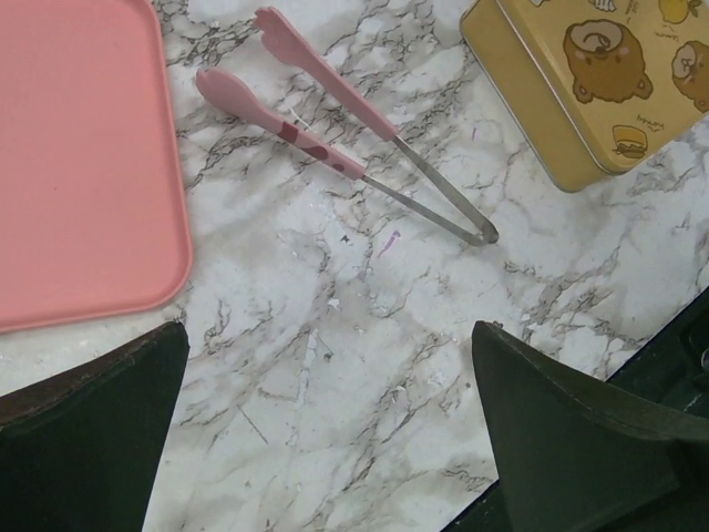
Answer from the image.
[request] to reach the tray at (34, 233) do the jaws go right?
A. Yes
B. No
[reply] B
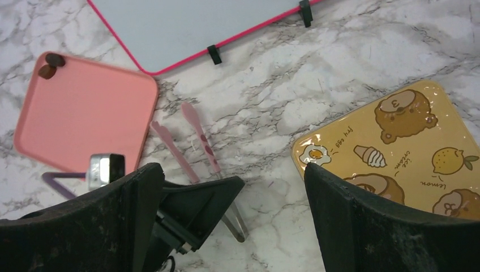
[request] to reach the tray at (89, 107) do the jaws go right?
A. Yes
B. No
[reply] B
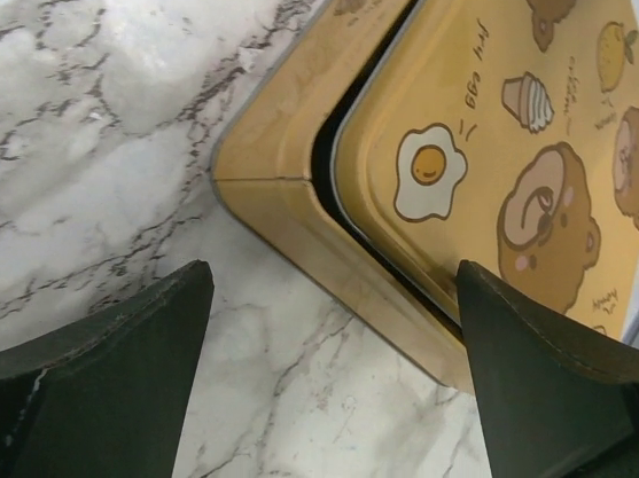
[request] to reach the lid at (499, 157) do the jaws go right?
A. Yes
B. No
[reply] A
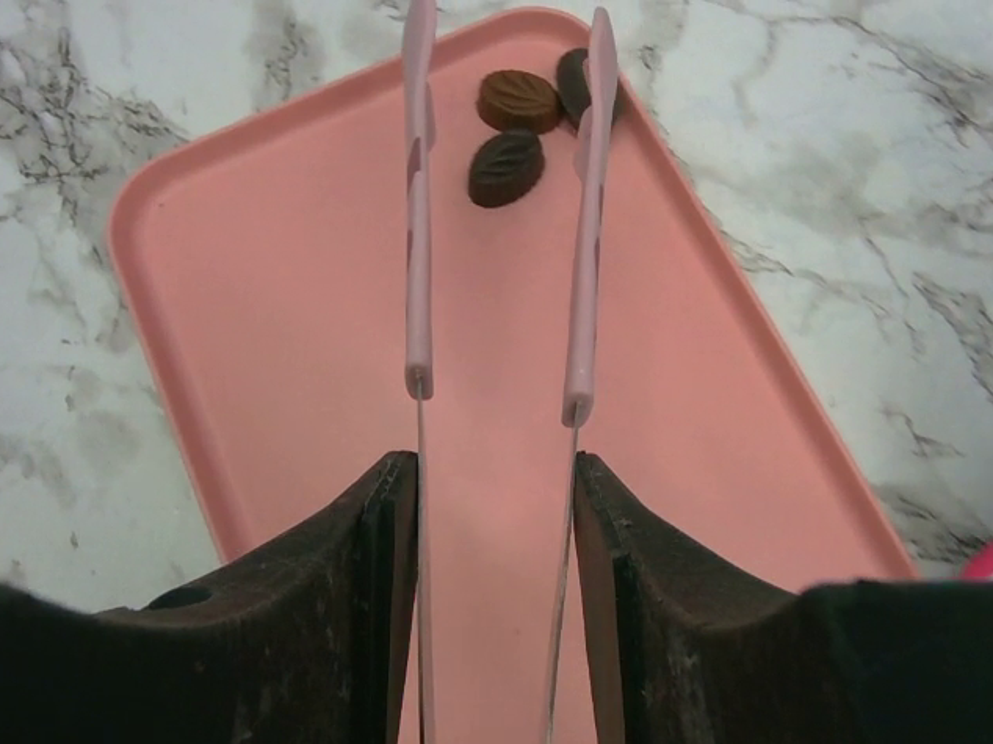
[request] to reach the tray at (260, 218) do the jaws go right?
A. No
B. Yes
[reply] A
